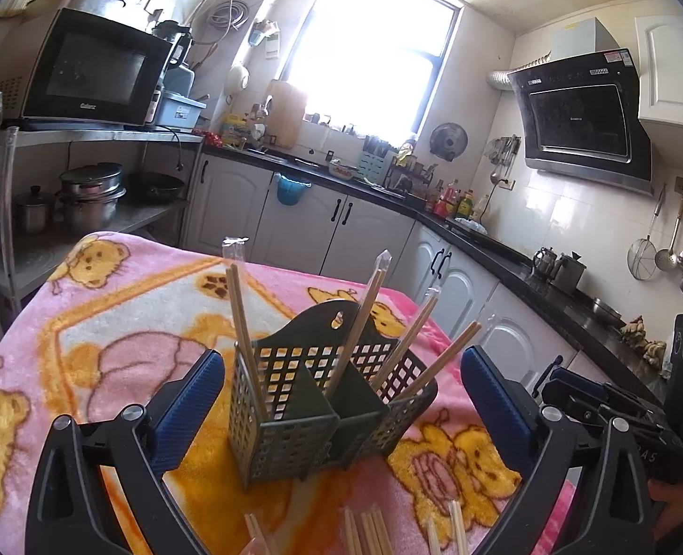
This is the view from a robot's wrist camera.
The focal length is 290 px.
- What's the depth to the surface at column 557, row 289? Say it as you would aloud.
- Ninety-five centimetres.
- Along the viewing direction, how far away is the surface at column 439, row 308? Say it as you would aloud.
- One hundred sixteen centimetres.
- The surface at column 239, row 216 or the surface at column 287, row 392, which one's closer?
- The surface at column 287, row 392.
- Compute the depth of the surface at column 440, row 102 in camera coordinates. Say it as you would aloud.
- One hundred eighty-one centimetres.
